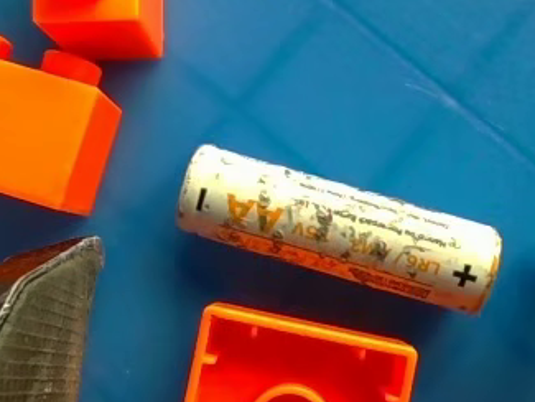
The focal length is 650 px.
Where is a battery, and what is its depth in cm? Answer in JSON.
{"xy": [333, 228], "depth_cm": 9.3}
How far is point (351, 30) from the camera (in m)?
0.114
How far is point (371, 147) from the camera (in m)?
0.111
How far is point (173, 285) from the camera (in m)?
0.108
